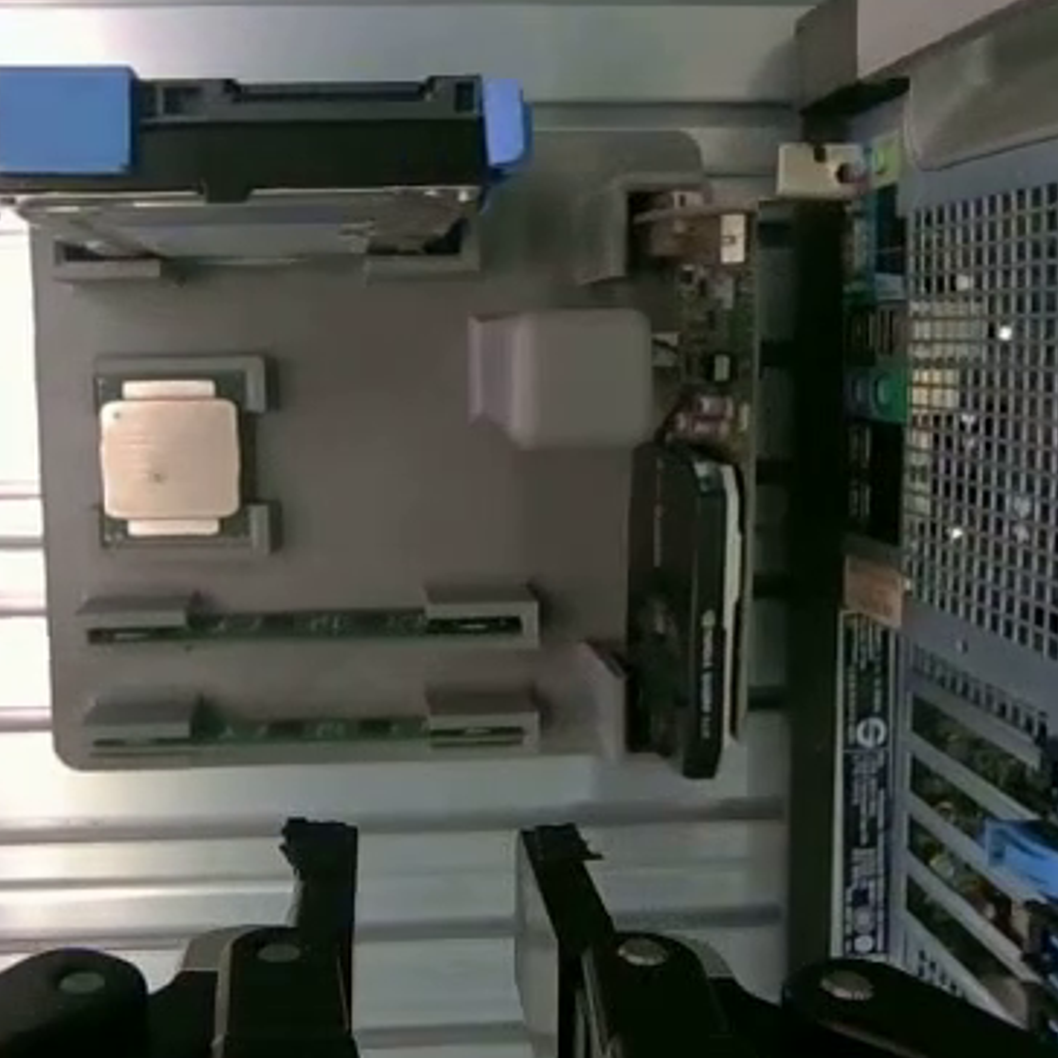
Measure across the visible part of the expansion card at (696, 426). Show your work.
True span ≈ 15.4 cm
Opposite edges: (680, 771), (706, 213)
Span in pixels = √((706 - 680)² + (771 - 213)²) = 559 px
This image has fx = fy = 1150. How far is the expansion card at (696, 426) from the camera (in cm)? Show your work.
Distance = focal length · true span / span in pixels = 1150 · 15.4 / 559 = 31.7 cm
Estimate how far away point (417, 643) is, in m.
0.38
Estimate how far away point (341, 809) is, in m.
0.39
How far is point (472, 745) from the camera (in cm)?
36.7
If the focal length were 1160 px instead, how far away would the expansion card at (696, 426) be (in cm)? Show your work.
Distance = focal length · true span / span in pixels = 1160 · 15.4 / 559 = 32.0 cm
